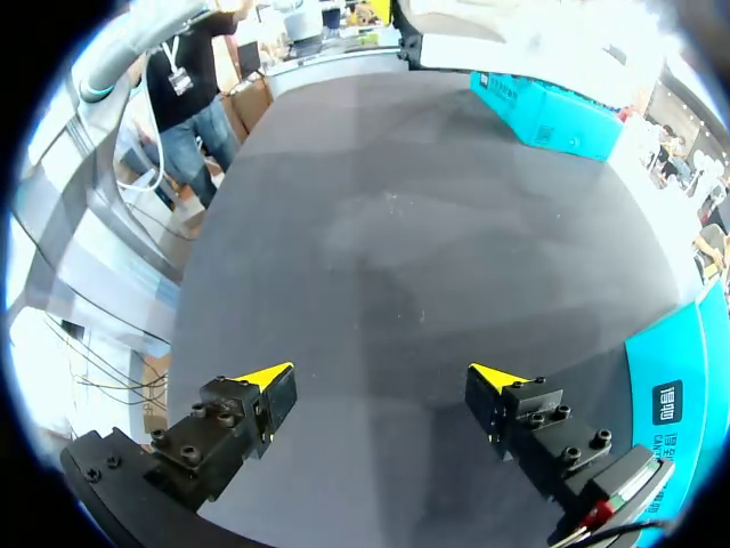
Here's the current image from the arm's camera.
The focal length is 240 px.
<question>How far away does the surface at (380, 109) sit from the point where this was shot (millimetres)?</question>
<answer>The surface at (380, 109) sits about 467 millimetres away.</answer>
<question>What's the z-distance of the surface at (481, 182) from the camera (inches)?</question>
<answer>12.9 inches, roughly.</answer>
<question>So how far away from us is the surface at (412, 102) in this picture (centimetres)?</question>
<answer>Estimated at 47.8 centimetres.</answer>
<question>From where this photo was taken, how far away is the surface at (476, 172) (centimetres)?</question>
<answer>Estimated at 33.7 centimetres.</answer>
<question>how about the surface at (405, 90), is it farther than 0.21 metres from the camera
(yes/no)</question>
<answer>yes</answer>
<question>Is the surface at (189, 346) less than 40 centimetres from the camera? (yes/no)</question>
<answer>yes</answer>
